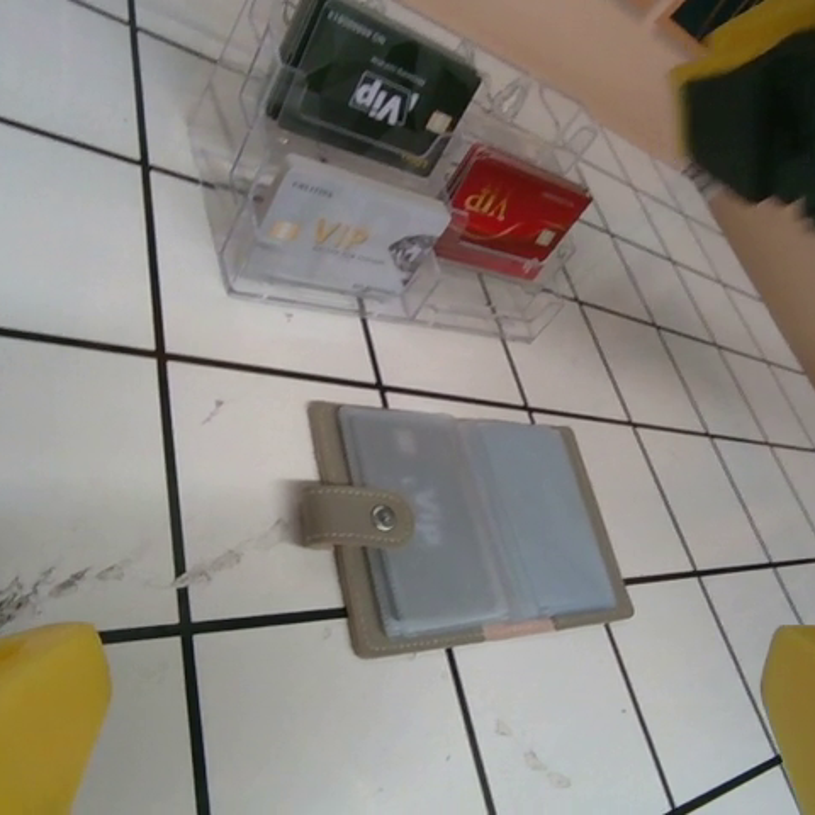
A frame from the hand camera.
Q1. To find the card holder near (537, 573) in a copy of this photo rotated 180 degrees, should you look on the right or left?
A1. Left.

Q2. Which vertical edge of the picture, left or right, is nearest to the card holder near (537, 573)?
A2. Right.

